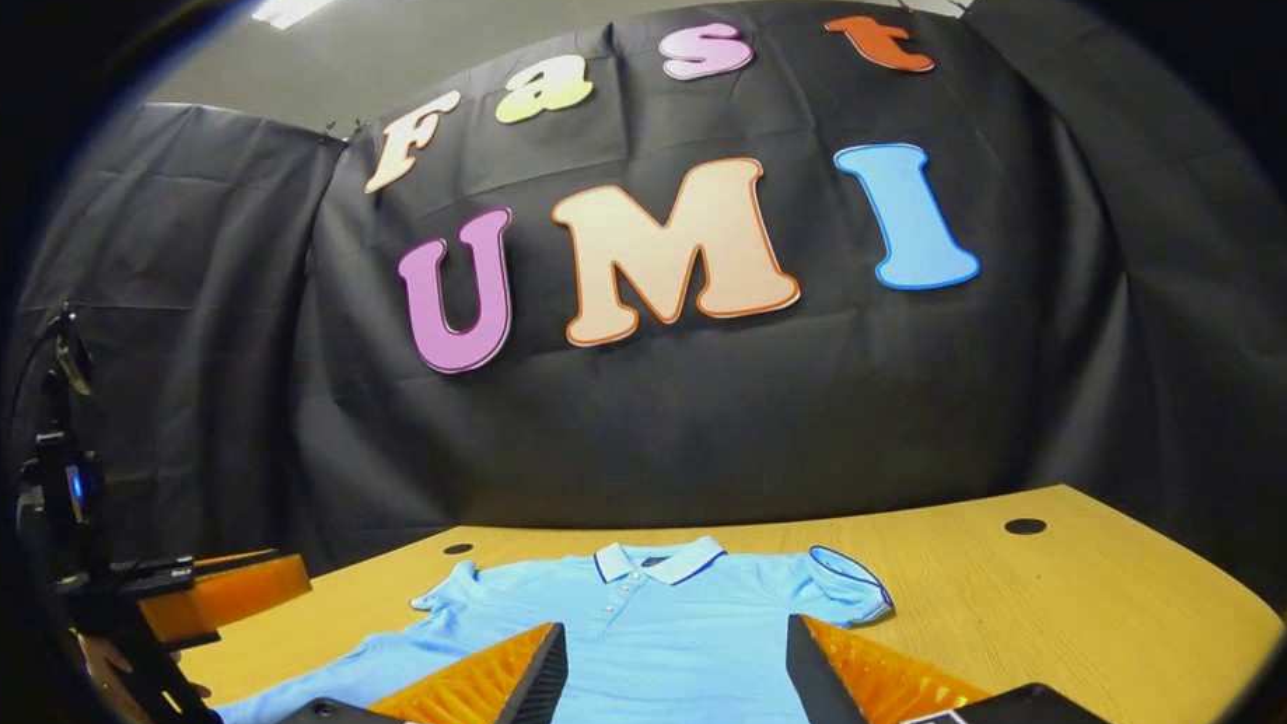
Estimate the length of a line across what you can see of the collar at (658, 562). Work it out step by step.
Real span ≈ 15.6 cm
Edges: (595, 568), (716, 557)
Span in pixels = √((716 − 595)² + (568 − 557)²) = 121 px
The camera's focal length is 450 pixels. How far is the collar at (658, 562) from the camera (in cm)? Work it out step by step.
Distance = focal length × real span / span in pixels = 450 × 15.6 / 121 = 58.0 cm
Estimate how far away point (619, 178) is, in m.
0.649
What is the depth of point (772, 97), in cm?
58.8
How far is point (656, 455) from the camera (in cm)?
70.1
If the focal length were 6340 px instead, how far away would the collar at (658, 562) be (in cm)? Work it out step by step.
Distance = focal length × real span / span in pixels = 6340 × 15.6 / 121 = 817.4 cm
